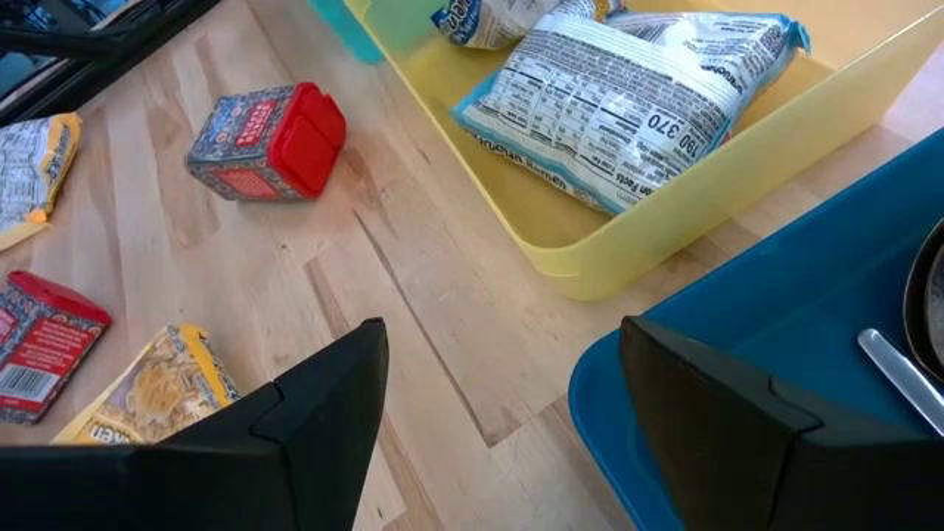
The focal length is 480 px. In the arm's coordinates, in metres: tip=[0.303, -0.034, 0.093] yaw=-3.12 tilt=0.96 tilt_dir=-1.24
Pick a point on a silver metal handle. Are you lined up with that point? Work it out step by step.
Silver metal handle: at (896, 366)
Going straight down, the gripper lands at: (556, 386)
Offset right in the image ≈ 0.101 m
Offset up in the image ≈ 0.012 m
Image right, in the arm's axes = (cos(yaw), sin(yaw)) = (cos(-3.12), sin(-3.12)) = (-1.000, -0.022)
Image up, in the arm's axes = (-sin(yaw), cos(yaw)) = (0.022, -1.000)
Move = offset right · image right + offset up · image up = 0.101 · (-1.000, -0.022) + 0.012 · (0.022, -1.000) = (-0.101, -0.014) m
Goal = tip + move = (0.303, -0.034) + (-0.101, -0.014) = (0.202, -0.048) m
Distance to move = √((-0.101)² + (-0.014)²) = 0.102 m
Lined up (within 0.02 m)? 0.102 ≥ 0.02, so no
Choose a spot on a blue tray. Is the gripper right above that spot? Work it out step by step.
Blue tray: at (782, 307)
Going straight down, the gripper lands at: (556, 386)
Offset right in the image ≈ 0.074 m
Offset up in the image ≈ 0.036 m
Image right, in the arm's axes = (cos(yaw), sin(yaw)) = (cos(-3.12), sin(-3.12)) = (-1.000, -0.022)
Image up, in the arm's axes = (-sin(yaw), cos(yaw)) = (0.022, -1.000)
Move = offset right · image right + offset up · image up = 0.074 · (-1.000, -0.022) + 0.036 · (0.022, -1.000) = (-0.073, -0.038) m
Goal = tip + move = (0.303, -0.034) + (-0.073, -0.038) = (0.230, -0.072) m
Distance to move = √((-0.073)² + (-0.038)²) = 0.082 m
Lined up (within 0.02 m)? 0.082 ≥ 0.02, so no
